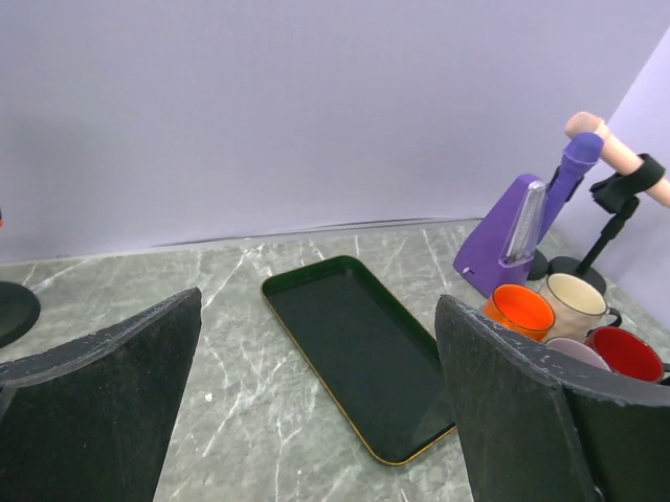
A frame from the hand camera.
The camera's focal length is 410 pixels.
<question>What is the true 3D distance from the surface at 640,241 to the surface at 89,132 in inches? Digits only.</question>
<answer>37.7</answer>
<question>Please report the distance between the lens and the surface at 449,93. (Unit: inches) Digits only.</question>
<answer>26.8</answer>
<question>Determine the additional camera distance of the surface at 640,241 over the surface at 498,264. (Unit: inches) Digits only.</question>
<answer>4.7</answer>
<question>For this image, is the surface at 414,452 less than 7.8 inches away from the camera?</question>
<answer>no</answer>
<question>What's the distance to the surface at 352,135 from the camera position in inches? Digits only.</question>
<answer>26.5</answer>
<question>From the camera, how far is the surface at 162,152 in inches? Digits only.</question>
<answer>22.8</answer>
